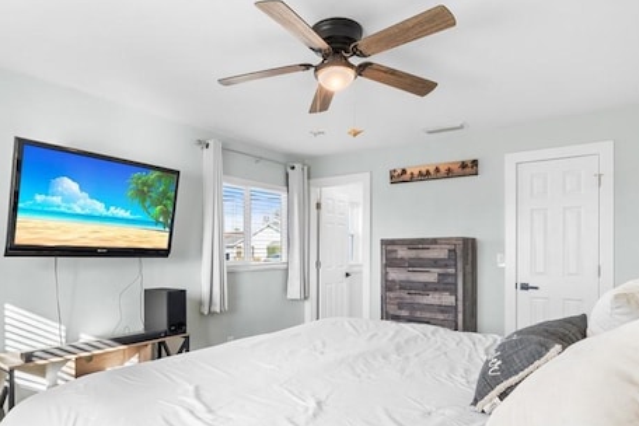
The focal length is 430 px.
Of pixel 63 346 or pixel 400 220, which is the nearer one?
pixel 63 346

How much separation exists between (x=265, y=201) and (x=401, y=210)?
153 cm

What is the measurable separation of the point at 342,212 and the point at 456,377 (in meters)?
4.06

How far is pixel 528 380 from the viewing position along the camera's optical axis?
39.8 inches

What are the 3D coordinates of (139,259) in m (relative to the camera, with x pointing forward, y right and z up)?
(3.55, -1.50, -0.40)

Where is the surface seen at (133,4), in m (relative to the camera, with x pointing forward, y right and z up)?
(2.15, -0.90, 1.00)

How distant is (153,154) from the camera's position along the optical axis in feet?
12.4

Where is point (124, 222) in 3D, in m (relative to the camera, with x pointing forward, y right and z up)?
(3.23, -1.48, -0.08)

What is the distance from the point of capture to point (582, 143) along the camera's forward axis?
383 cm

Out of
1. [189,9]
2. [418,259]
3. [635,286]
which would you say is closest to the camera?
[635,286]

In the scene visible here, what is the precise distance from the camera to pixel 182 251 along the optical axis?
3.95m

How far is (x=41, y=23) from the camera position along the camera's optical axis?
232cm

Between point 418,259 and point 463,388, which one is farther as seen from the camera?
point 418,259

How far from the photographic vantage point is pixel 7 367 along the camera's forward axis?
2.35 m

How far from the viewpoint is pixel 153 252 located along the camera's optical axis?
3437mm

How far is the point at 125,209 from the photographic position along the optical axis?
324 centimetres

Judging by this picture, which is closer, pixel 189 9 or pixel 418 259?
pixel 189 9

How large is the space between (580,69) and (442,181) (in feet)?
5.83

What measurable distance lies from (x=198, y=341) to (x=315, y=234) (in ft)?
6.44

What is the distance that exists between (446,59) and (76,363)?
3134mm

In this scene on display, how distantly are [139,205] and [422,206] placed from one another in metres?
2.81

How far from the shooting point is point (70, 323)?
3055 millimetres

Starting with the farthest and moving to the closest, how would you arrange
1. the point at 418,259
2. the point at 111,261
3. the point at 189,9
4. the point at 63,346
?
the point at 418,259 → the point at 111,261 → the point at 63,346 → the point at 189,9
